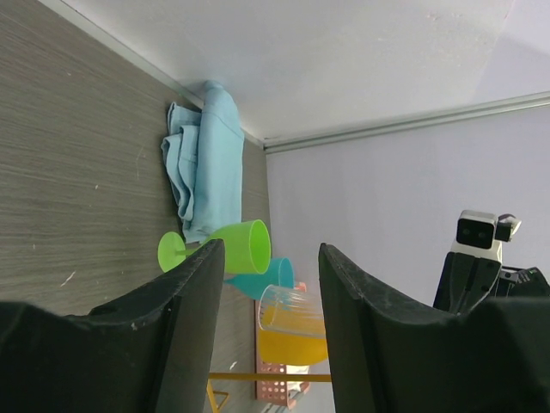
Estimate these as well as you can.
### Please identify which of the spot at (295,34) and the spot at (334,204) is nearest the camera.
It's the spot at (295,34).

### Any idea how far the spot at (394,243) is from the spot at (367,165)?
Approximately 0.241 m.

### Let me know the depth of the spot at (394,243).
0.959 m from the camera.

### How distant is the spot at (334,204) from the spot at (295,34)?
It comes to 0.567 m.

### Estimate depth: the spot at (131,96).
About 0.526 m.

### Please tell me the depth of the spot at (367,165) as seen from the camera.
It's about 1.010 m away.

